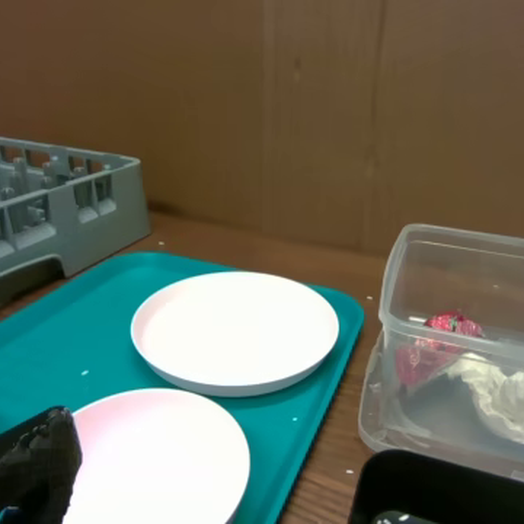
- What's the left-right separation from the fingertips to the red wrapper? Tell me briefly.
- About 77 millimeters to the right, I think.
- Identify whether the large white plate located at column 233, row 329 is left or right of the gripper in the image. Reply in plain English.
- Left for the large white plate located at column 233, row 329.
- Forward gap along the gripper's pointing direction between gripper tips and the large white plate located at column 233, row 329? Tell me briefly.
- Still 305 millimeters.
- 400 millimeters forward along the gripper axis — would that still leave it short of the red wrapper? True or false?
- False
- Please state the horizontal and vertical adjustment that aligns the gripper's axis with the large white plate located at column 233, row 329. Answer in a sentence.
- Move 66 millimeters to the left and 173 millimeters down.
